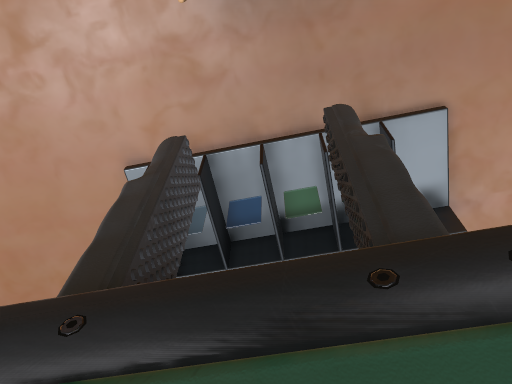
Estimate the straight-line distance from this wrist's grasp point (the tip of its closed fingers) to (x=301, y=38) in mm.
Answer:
195

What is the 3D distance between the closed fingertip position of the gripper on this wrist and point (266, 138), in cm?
20.5

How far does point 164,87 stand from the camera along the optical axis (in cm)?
36.8

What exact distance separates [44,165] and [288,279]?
38.6 centimetres

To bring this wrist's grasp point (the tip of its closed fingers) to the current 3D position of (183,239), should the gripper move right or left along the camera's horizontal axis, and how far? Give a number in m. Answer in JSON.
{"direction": "left", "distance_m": 0.026}

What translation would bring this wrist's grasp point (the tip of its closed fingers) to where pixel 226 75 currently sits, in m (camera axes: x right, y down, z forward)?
(-0.025, -0.076, 0.178)

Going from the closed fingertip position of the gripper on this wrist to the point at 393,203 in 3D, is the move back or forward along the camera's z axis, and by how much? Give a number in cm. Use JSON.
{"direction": "back", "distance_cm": 8.1}

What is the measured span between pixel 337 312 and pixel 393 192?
0.053 meters

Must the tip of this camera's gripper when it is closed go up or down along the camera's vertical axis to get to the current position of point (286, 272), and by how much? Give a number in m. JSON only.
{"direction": "down", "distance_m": 0.031}

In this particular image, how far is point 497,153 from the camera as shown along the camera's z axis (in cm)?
39.0

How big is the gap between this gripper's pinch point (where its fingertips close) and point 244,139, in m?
0.205

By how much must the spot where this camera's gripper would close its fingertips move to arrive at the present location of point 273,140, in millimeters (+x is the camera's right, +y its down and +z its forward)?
(13, -26, 196)

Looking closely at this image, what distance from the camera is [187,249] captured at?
1.421 ft

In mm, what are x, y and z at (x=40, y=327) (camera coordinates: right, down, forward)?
(-36, 23, 75)

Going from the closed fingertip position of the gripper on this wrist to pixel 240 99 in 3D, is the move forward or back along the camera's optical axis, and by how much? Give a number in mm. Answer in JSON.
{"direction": "forward", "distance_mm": 187}

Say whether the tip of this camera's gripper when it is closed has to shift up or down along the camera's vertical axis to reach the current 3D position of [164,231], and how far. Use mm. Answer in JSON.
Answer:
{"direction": "down", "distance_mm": 30}

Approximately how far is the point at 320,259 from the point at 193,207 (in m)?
0.102

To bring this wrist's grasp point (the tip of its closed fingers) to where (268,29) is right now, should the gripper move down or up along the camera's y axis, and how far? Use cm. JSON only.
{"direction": "up", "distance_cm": 10.7}

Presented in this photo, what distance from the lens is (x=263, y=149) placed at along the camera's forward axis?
0.372m

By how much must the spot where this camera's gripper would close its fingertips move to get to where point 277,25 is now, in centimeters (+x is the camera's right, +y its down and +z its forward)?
(1.5, -10.9, 15.9)
